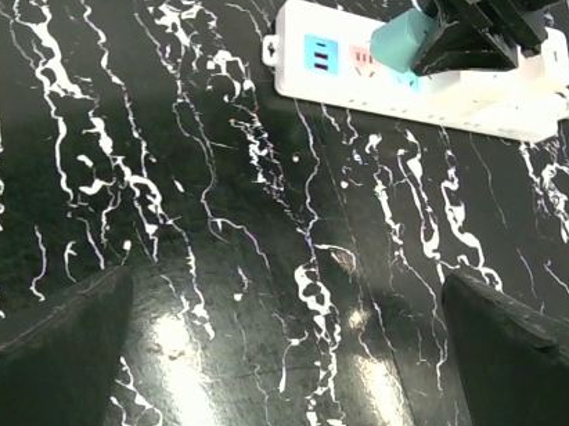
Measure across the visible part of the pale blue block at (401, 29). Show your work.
Actual span: about 4.6 cm
Edges: (385, 64), (412, 8)
Span in the image = sqrt((412 - 385)^2 + (64 - 8)^2) = 62 px
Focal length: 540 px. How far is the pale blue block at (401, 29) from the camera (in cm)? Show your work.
Distance = focal length * actual span / span in the image = 540 * 4.6 / 62 = 40.1 cm
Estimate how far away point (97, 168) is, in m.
0.39
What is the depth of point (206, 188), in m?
0.42
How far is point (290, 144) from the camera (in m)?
0.46
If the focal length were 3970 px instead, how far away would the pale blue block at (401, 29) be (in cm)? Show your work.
Distance = focal length * actual span / span in the image = 3970 * 4.6 / 62 = 294.5 cm
